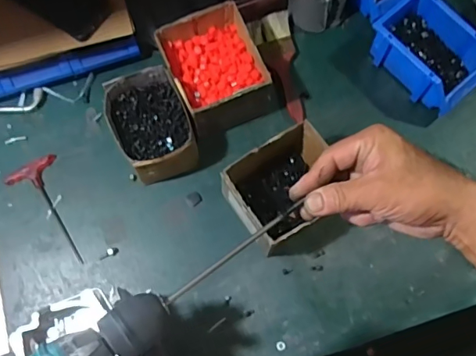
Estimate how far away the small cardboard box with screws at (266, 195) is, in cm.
70.4
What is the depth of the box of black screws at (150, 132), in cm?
73.5
